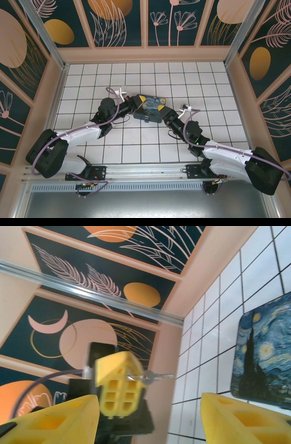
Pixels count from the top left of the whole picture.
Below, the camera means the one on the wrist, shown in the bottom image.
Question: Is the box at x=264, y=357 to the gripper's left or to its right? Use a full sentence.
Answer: To center on the box at x=264, y=357, the arm must translate right.

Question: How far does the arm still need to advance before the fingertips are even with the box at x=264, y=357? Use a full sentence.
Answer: Ignoring sideways offset, the box at x=264, y=357 is ahead of the fingertips along the gripper's axis by 0.113 m.

